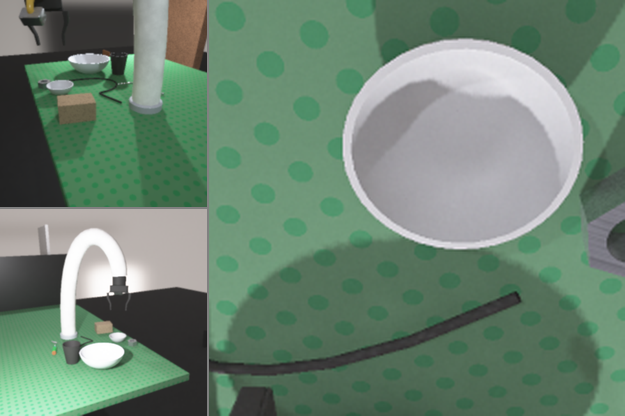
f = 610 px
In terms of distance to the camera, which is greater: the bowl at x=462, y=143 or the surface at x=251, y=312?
The surface at x=251, y=312 is more distant.
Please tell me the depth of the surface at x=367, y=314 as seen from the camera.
About 0.300 meters from the camera.
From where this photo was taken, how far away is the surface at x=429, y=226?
The camera is 0.238 meters from the surface at x=429, y=226.
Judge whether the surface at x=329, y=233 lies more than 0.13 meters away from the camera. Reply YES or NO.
YES.
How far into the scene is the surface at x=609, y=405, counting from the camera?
Its depth is about 0.332 meters.
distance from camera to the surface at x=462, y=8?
0.212 meters, roughly.
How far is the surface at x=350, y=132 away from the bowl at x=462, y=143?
Just about 0.049 meters.
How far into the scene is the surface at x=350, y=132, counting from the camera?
Its depth is about 0.209 meters.
